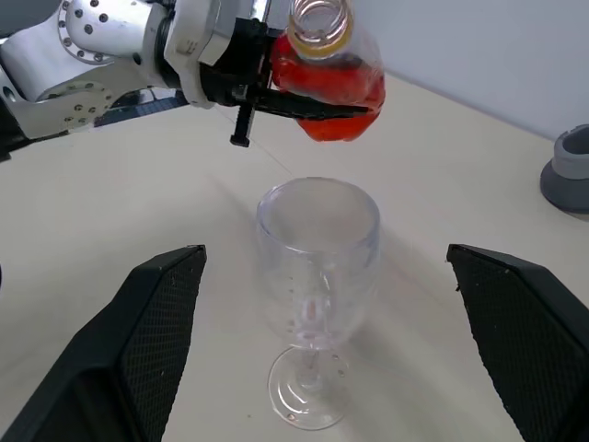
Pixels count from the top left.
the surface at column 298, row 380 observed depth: 288 mm
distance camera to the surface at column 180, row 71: 228 mm
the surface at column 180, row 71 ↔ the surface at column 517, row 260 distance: 216 mm
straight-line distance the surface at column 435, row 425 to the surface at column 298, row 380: 104 mm
